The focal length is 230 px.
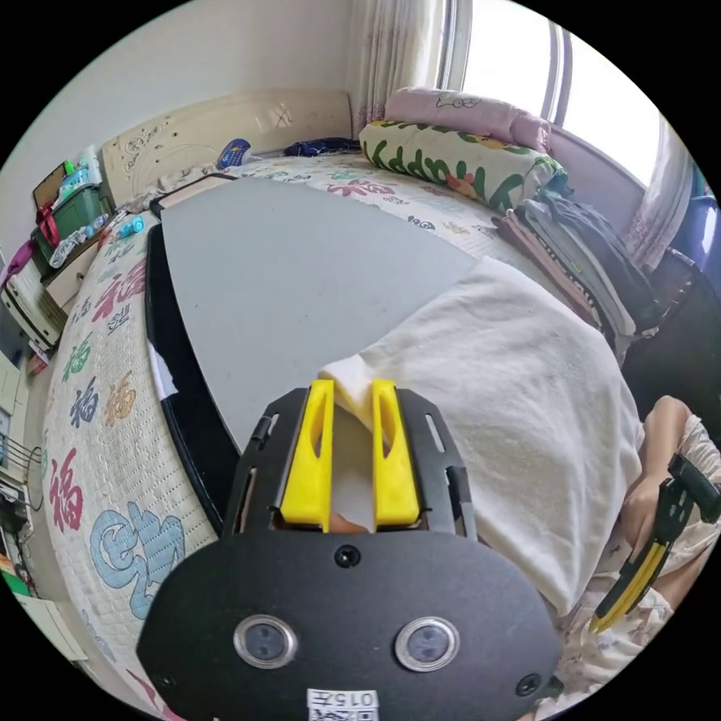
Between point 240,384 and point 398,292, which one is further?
point 398,292

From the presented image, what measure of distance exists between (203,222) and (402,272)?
1.080 metres

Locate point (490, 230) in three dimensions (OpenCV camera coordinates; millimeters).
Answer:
(712, -716, 1026)

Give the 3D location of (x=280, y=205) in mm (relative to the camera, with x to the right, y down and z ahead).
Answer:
(-385, -771, 946)

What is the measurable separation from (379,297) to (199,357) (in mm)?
420

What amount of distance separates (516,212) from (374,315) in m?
1.124

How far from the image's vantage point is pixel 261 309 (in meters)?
0.489

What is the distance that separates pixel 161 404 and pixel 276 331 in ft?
0.955

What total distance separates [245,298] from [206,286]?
0.165 m

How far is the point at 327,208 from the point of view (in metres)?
0.892

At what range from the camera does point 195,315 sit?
477 millimetres

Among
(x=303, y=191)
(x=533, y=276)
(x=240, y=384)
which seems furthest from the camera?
(x=303, y=191)

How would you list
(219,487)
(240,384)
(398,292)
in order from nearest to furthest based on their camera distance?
1. (219,487)
2. (240,384)
3. (398,292)

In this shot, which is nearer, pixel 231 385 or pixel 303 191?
pixel 231 385

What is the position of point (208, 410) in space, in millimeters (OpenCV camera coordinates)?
(-280, 88, 357)

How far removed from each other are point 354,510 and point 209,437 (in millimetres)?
271

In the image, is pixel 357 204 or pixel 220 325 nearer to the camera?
pixel 220 325

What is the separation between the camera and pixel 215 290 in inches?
20.76

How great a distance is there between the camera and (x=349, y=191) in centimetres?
113.7

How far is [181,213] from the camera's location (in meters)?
1.061

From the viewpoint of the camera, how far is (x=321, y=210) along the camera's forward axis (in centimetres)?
87.6

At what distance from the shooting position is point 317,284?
1.788ft

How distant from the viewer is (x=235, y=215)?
0.900 m
